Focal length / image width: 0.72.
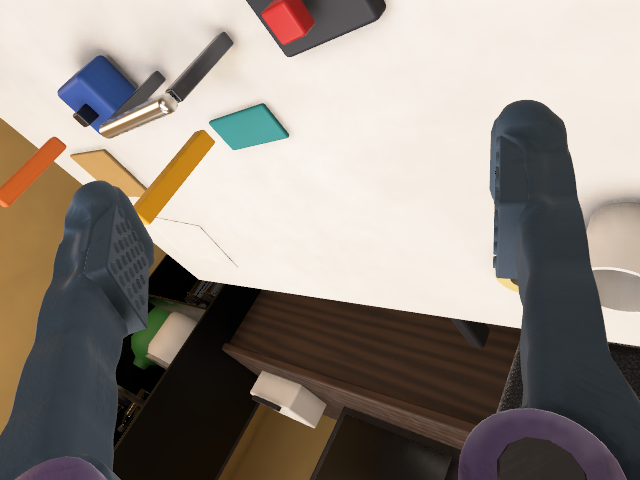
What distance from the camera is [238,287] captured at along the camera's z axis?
2327 mm

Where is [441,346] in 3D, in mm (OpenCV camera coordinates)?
(411, 360, 1570)

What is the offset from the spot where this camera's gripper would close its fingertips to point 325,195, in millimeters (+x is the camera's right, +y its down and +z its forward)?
(12, -54, 600)

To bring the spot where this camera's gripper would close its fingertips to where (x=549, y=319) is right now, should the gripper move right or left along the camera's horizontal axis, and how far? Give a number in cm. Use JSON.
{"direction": "right", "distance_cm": 3.9}

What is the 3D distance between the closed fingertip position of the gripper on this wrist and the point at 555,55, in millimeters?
343

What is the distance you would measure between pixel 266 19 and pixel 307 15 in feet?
0.12

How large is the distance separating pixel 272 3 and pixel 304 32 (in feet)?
0.13

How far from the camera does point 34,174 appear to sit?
0.68 m

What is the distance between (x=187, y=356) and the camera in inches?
84.31

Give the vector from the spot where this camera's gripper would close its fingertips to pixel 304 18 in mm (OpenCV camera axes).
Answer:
(-10, -181, 278)

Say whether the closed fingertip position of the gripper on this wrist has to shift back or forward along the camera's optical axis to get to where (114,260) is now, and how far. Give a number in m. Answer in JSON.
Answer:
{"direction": "back", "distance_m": 0.024}

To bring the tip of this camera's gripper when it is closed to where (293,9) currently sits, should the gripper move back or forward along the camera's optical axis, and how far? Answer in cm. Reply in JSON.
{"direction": "forward", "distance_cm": 26.9}

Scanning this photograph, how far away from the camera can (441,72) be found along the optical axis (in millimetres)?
447

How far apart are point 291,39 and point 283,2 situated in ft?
0.11

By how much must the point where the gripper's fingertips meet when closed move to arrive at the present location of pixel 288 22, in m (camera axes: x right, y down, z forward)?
(-0.024, -0.177, 0.277)

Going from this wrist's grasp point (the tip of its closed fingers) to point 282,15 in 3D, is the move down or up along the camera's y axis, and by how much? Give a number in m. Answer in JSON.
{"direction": "up", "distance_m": 0.181}

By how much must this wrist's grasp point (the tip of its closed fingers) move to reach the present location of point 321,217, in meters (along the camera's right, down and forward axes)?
(0.006, -0.023, 0.666)

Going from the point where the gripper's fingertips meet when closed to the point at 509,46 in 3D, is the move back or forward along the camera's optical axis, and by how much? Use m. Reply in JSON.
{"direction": "forward", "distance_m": 0.259}

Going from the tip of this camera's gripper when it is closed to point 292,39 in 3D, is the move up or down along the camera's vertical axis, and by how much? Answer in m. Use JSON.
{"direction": "up", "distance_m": 0.168}

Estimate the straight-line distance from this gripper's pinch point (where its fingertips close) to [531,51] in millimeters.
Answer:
342
